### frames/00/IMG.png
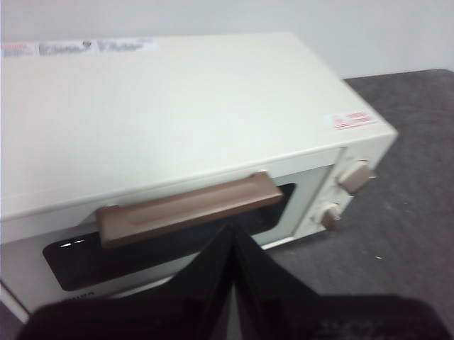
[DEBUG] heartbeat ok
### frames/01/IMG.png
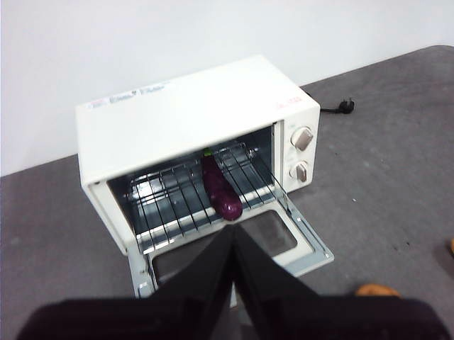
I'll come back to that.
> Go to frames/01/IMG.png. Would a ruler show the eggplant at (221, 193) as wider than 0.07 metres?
no
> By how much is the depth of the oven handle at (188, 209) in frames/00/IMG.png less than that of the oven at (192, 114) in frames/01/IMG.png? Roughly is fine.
0.28 metres
